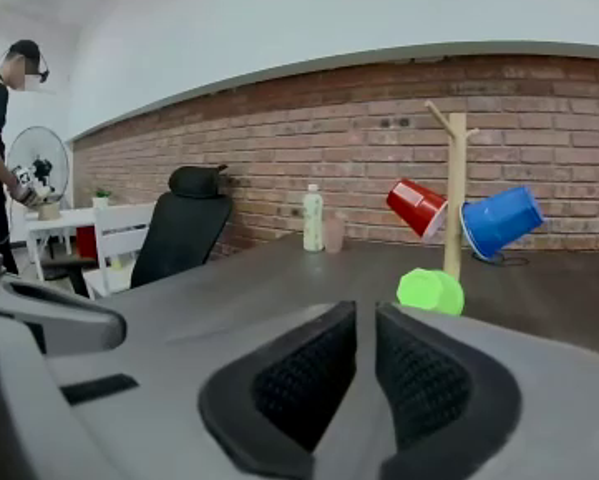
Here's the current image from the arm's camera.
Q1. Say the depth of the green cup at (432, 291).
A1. 9.2 inches.

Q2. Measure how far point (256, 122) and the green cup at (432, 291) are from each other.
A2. 44.1 inches.

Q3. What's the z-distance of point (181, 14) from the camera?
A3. 44.2 inches.

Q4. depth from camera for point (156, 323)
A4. 18.1 inches.

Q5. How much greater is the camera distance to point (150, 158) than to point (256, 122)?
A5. 24.1 inches.

